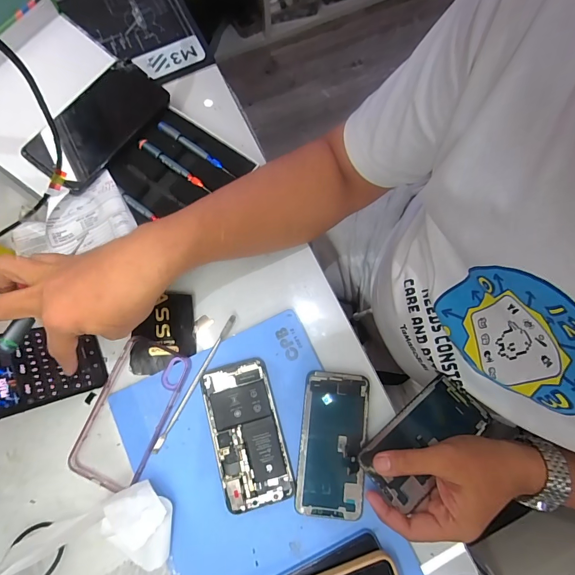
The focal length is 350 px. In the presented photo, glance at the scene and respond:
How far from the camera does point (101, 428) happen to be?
0.37 meters

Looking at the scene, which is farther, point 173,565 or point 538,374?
point 173,565

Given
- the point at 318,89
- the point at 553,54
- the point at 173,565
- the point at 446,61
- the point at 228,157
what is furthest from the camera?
the point at 318,89

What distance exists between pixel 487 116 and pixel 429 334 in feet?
0.78

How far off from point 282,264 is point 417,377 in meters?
0.24

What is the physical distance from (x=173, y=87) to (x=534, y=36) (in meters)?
0.42

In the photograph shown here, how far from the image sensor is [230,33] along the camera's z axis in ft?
4.58

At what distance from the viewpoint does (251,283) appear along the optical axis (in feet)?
1.35

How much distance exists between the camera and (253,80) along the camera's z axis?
1.41 meters

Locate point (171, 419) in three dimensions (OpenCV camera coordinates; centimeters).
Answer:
(-12.2, 13.9, 36.7)

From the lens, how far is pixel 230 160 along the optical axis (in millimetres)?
418

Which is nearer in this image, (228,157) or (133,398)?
(133,398)

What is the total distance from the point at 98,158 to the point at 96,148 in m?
0.01

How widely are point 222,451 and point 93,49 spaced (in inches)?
19.40

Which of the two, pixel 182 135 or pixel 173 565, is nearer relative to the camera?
pixel 173 565

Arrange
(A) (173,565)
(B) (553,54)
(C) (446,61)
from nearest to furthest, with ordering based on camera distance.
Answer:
(B) (553,54) → (C) (446,61) → (A) (173,565)

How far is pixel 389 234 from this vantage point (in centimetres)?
53.4

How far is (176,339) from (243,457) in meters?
0.14

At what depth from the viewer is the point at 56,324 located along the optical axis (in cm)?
28.1

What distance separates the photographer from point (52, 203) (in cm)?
38.9

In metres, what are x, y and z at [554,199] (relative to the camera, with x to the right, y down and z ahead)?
(0.171, -0.056, 0.224)

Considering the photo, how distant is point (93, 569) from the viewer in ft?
1.15

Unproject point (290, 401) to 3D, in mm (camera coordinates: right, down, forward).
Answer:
(4, 123, 373)
